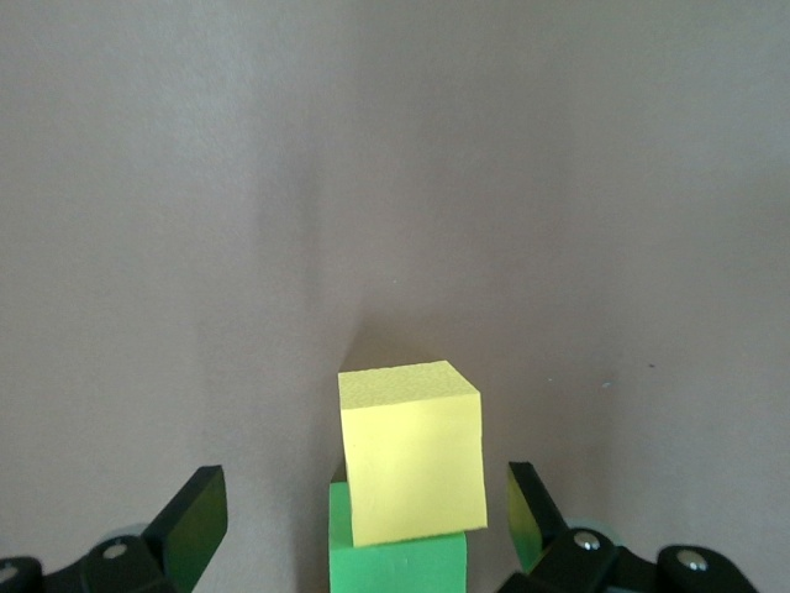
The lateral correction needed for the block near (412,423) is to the right.
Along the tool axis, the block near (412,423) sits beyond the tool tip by 24 millimetres.
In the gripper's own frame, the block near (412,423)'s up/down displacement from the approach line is 8 millimetres up.
